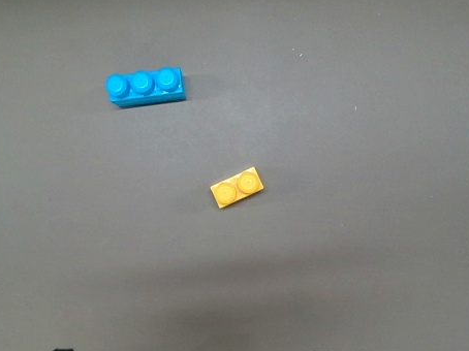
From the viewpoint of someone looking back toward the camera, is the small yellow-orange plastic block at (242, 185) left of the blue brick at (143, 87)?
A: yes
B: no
A: yes
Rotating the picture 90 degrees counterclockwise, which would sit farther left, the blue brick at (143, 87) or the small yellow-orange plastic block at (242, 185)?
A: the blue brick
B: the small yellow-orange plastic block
A: the blue brick
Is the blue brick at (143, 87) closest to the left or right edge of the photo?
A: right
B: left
B: left
